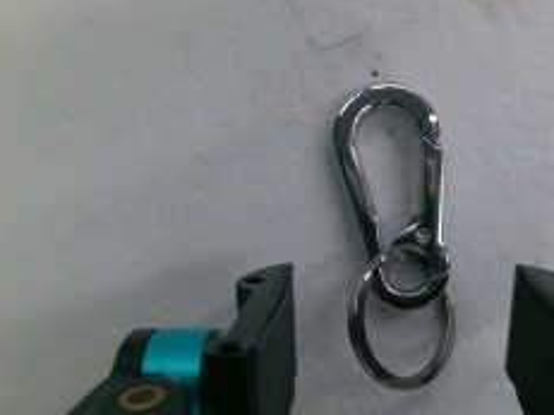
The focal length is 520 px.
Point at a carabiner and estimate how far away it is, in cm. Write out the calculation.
Location: (418, 245)
Edge pixels: (378, 85), (412, 307)
Apparent span = √((412 − 378)² + (307 − 85)²) = 225 px
Real span ≈ 4.9 cm
Distance from the camera = focal length × real span / apparent span = 520 × 4.9 / 225 = 11.3 cm
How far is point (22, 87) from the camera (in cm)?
10.5
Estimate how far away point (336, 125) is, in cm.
11.2
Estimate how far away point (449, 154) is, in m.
0.118
